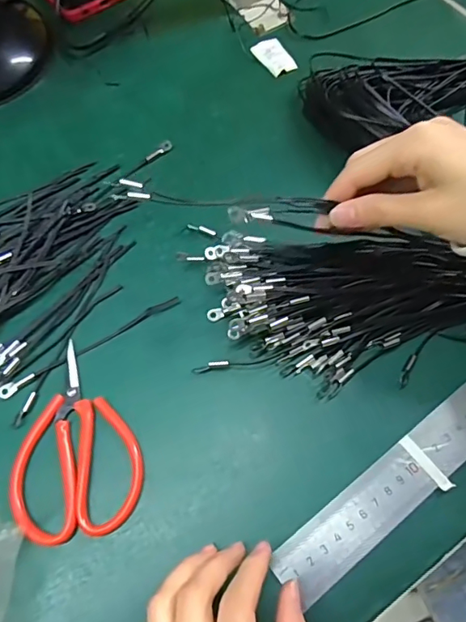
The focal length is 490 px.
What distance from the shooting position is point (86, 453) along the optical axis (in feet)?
0.961

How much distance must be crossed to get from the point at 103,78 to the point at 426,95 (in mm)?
263

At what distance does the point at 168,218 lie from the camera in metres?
0.360

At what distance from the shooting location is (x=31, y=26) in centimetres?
43.6

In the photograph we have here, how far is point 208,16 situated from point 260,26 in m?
0.049

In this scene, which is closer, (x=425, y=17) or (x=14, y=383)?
(x=14, y=383)

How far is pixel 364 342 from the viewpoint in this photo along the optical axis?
31.6cm

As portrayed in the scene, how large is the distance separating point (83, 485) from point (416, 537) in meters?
0.191

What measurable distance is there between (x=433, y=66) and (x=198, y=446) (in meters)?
0.339

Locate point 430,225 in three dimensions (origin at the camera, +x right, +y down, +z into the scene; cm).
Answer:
(10.2, -4.4, 25.3)

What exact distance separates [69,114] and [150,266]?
0.163 m

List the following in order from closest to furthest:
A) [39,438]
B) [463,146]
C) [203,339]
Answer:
[463,146] → [39,438] → [203,339]

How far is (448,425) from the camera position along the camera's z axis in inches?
11.77

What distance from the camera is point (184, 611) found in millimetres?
221

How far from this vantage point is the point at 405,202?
254 mm

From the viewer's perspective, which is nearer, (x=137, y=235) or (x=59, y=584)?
(x=59, y=584)

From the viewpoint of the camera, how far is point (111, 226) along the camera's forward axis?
1.172ft

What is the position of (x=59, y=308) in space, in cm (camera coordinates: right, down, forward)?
(-11.7, -0.1, 33.0)

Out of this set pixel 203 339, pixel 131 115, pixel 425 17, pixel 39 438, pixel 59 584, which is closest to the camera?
pixel 59 584

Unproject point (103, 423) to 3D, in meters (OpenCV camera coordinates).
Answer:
(-0.079, 0.069, 0.300)

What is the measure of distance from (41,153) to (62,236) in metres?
0.087

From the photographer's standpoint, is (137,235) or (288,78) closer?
(137,235)

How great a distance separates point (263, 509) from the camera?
28.9 centimetres
